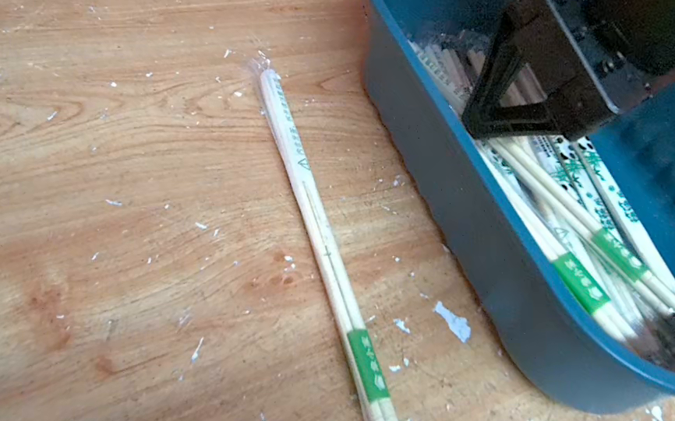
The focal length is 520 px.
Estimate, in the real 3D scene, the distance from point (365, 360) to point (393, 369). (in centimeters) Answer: Point (365, 360) and point (393, 369) are 1.4 centimeters apart.
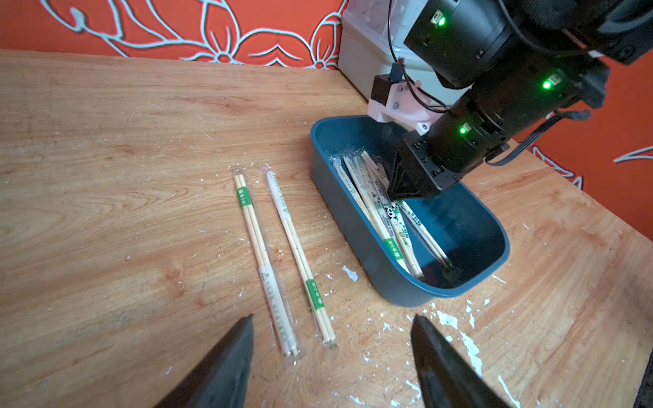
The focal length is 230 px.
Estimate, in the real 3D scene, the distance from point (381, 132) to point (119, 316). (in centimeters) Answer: Point (381, 132) and point (119, 316) are 35.8 centimeters apart.
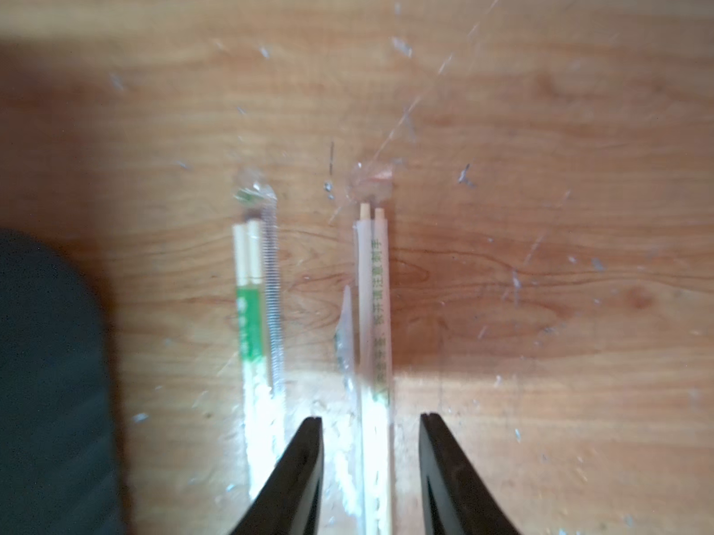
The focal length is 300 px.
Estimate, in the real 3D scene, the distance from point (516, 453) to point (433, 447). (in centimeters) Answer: Point (516, 453) and point (433, 447) are 6.5 centimeters apart.
